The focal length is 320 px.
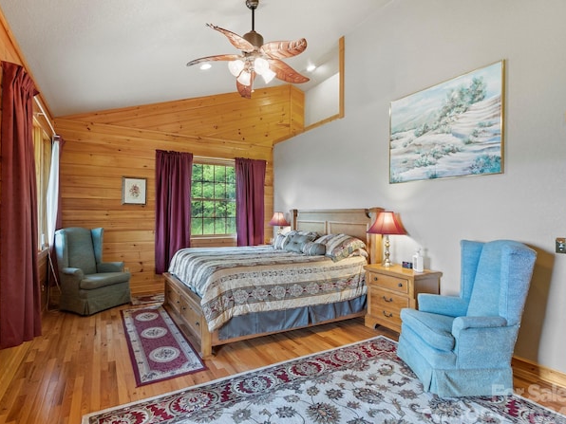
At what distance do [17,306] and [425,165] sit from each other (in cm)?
370

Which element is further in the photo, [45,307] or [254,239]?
[254,239]

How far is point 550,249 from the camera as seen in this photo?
240 cm

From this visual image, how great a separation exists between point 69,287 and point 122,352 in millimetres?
1648

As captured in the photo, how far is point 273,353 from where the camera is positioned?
288 centimetres

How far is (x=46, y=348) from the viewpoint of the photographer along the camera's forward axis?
296cm

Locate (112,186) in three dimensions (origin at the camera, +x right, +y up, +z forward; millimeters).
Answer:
(-2570, 386, 4856)

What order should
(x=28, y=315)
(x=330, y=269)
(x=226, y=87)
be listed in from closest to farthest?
1. (x=28, y=315)
2. (x=330, y=269)
3. (x=226, y=87)

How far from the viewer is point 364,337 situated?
3.26 meters

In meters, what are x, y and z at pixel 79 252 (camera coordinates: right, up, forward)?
(-2.73, -0.55, 4.31)

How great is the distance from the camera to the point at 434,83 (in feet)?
10.9

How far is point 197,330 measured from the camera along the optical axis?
295 centimetres

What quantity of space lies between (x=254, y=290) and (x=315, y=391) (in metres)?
1.06

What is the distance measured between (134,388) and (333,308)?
2.02m

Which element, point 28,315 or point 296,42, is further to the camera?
point 296,42

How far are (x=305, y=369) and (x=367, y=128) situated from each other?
3005 mm

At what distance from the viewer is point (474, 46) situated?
2.96 meters

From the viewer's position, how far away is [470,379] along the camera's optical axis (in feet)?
7.10

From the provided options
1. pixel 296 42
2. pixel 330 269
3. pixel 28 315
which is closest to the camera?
pixel 28 315

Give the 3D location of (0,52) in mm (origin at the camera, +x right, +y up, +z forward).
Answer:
(-1906, 1077, 2181)

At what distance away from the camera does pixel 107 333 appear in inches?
132

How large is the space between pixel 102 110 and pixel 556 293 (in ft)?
18.6
